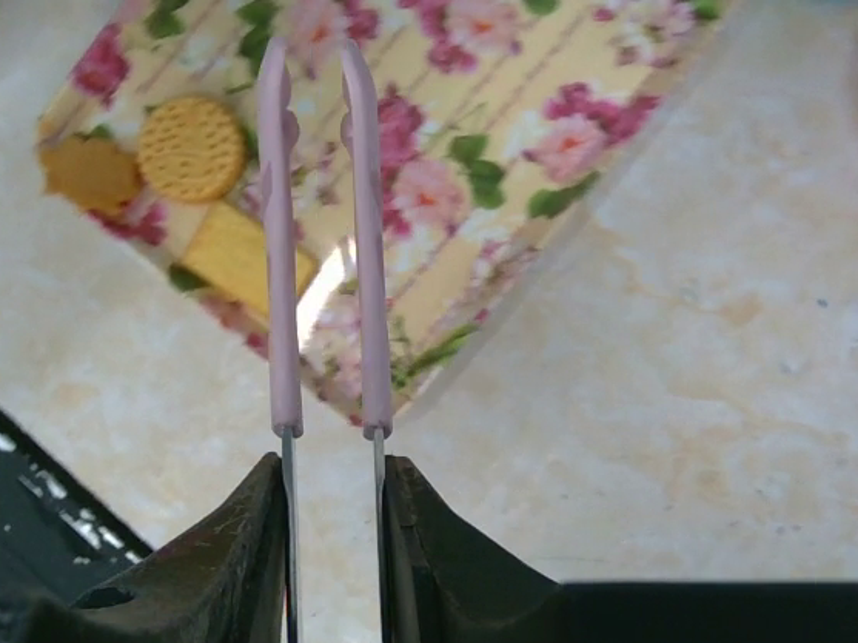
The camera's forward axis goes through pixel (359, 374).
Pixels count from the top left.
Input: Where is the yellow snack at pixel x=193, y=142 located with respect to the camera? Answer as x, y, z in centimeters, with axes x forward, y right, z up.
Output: (29.8, -7.5, 10.4)
